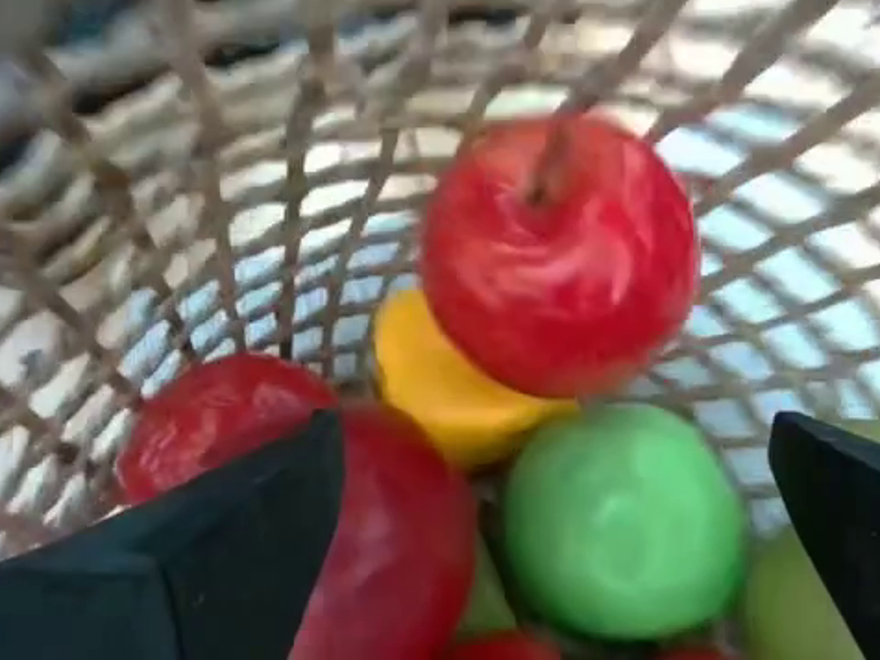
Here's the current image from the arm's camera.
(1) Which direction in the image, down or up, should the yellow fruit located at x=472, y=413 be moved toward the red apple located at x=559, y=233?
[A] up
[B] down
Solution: A
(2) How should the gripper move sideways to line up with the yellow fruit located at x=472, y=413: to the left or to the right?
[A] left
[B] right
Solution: A
